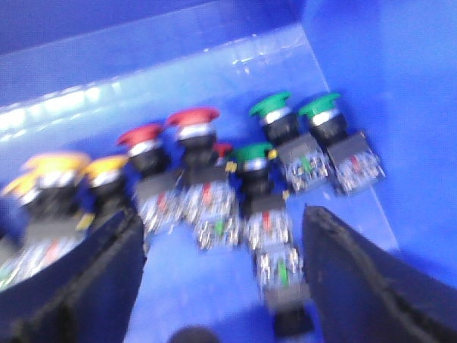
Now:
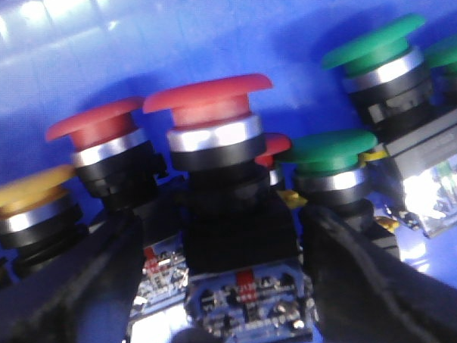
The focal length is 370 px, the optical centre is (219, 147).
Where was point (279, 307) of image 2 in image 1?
[220, 205]
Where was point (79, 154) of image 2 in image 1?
[132, 149]
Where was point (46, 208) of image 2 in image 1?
[115, 172]
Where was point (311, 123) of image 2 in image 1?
[246, 144]
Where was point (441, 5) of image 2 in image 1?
[309, 90]
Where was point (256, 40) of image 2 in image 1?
[218, 104]
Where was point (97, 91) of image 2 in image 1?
[138, 126]
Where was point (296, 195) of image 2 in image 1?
[233, 170]
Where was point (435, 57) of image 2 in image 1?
[300, 112]
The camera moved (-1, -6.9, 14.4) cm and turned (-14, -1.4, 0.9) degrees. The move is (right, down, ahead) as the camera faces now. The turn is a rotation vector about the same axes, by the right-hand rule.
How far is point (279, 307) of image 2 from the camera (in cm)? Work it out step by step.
Match in image 1: (220, 205)
Lens distortion: small
With the camera's turn undone = (220, 205) rotated by (14, 1.4, -0.9) degrees = (229, 114)
Parallax in y = 114 - 307 = -193 px
Pixels from centre = 114 - 147 = -33 px
Depth = (focal length · move down - pixels from centre · move ahead) / parallax = (370 · (-6.9) - (-33) · 14.4) / (-193) = (-2553 - (-475.2)) / (-193) = -2077.8 / (-193) = 10.8 cm
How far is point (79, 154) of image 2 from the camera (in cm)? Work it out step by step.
Match in image 1: (132, 149)
Lens distortion: small
With the camera's turn undone = (132, 149) rotated by (14, 1.4, -0.9) degrees = (139, 58)
Parallax in y = 58 - 154 = -96 px
Pixels from centre = 58 - 147 = -89 px
Depth = (focal length · move down - pixels from centre · move ahead) / parallax = (370 · (-6.9) - (-89) · 14.4) / (-96) = (-2553 - (-1281.6)) / (-96) = -1271.4 / (-96) = 13.2 cm
